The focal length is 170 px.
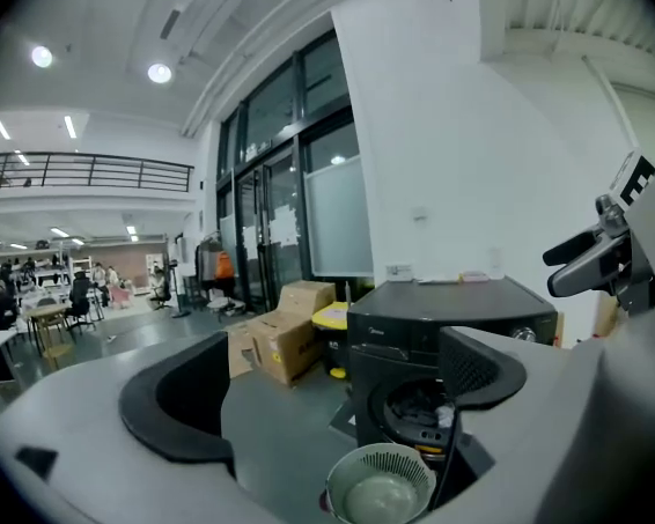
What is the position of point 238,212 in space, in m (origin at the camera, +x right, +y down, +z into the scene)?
(-1.575, -0.862, 2.855)

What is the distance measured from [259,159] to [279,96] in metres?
1.233

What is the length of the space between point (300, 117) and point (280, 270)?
2.102 metres

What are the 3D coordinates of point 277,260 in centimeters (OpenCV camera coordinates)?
(-70.6, -1.2, 242.0)

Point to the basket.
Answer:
(404, 463)

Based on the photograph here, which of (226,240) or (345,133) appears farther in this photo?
(226,240)

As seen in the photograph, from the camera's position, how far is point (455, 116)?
0.784m

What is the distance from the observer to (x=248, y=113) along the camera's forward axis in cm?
273.2

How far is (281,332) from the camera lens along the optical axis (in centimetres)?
120.6

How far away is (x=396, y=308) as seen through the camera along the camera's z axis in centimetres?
50.9

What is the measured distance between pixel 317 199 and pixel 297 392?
187.2 centimetres

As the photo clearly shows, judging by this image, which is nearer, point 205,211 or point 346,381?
point 346,381

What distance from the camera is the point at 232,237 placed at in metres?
3.060

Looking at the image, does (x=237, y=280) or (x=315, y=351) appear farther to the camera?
(x=237, y=280)

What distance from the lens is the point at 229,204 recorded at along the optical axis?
3188 millimetres

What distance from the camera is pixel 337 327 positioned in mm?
1145

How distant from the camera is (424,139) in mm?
948

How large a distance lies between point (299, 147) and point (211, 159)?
106.65 inches
